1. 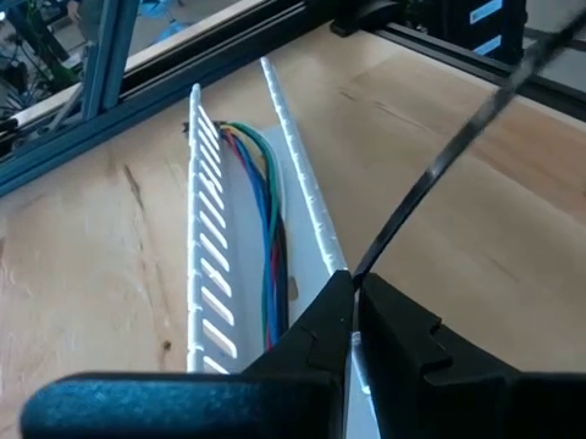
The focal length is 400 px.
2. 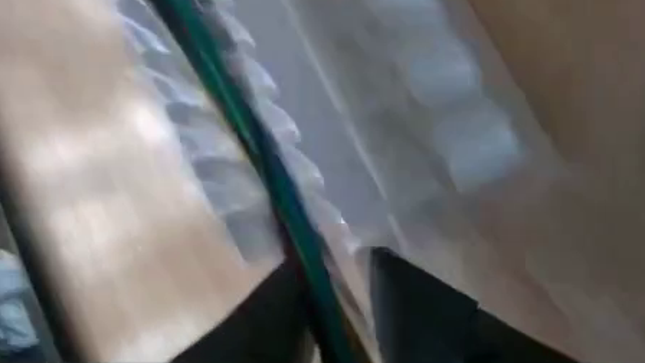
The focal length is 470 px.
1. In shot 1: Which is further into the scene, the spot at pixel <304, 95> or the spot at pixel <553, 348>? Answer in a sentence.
The spot at pixel <304, 95> is the more distant one.
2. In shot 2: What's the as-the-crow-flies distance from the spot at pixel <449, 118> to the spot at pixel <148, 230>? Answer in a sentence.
It comes to 175 millimeters.
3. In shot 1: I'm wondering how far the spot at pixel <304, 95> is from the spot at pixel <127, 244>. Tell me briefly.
Best guess: 158 millimeters.
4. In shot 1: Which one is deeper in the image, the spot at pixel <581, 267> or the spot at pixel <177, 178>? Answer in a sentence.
The farther one is the spot at pixel <177, 178>.
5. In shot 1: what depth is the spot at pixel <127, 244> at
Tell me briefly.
246 millimeters.
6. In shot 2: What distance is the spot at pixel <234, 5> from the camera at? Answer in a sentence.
It's roughly 128 millimeters from the lens.
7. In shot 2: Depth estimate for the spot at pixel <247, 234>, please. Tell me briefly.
163 millimeters.
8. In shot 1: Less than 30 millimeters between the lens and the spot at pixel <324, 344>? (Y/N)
N
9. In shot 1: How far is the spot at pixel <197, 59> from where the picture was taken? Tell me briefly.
354 millimeters from the camera.
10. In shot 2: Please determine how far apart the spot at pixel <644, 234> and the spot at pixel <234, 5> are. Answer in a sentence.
My estimate is 109 millimeters.
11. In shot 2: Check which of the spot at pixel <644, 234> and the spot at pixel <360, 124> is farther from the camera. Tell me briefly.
The spot at pixel <360, 124>, I'd say.
